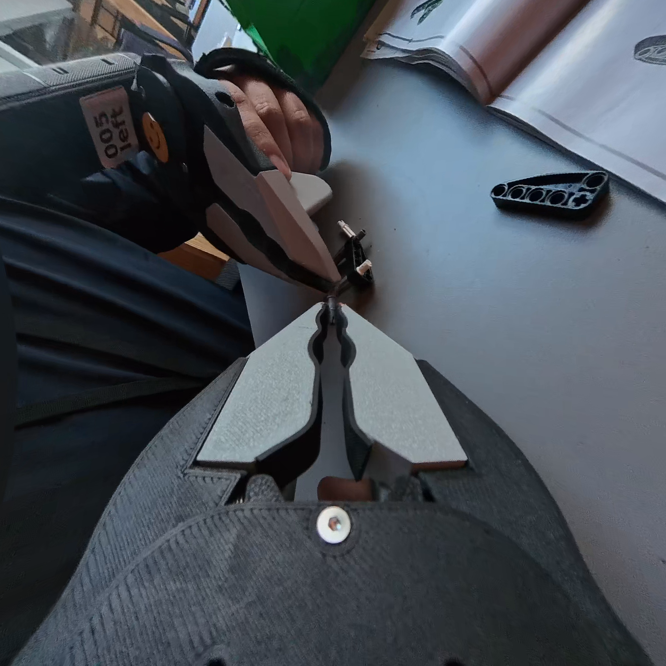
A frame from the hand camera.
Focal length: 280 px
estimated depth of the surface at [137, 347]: 26 cm
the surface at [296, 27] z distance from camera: 25 cm
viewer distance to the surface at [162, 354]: 27 cm
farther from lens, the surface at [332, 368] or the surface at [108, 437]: the surface at [108, 437]
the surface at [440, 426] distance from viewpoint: 7 cm
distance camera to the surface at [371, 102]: 22 cm
